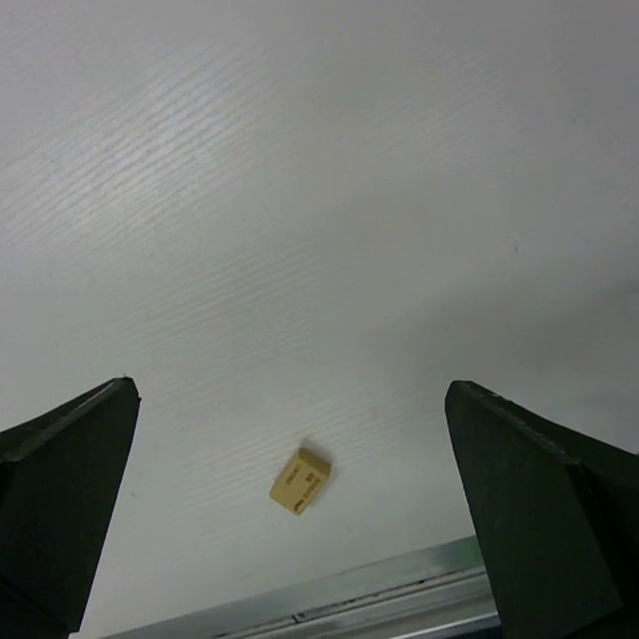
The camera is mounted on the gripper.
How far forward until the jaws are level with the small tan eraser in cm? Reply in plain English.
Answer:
Roughly 4.2 cm.
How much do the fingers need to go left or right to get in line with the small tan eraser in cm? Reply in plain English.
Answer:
Maybe 0.8 cm to the right.
